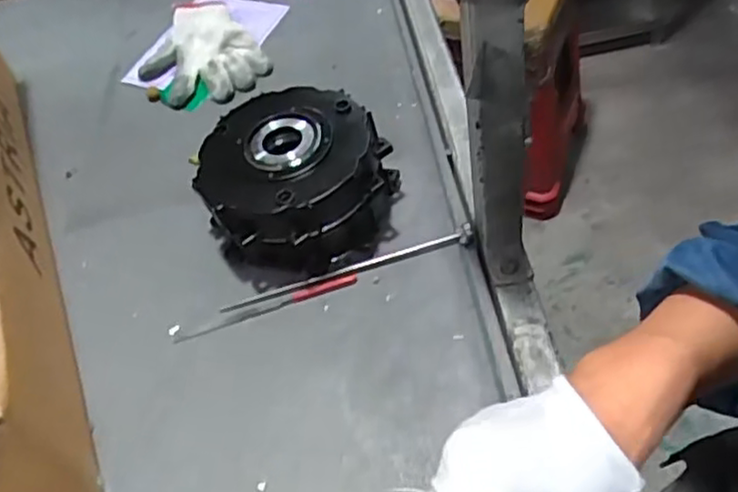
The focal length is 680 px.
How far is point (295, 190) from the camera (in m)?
0.64
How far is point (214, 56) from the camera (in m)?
0.89
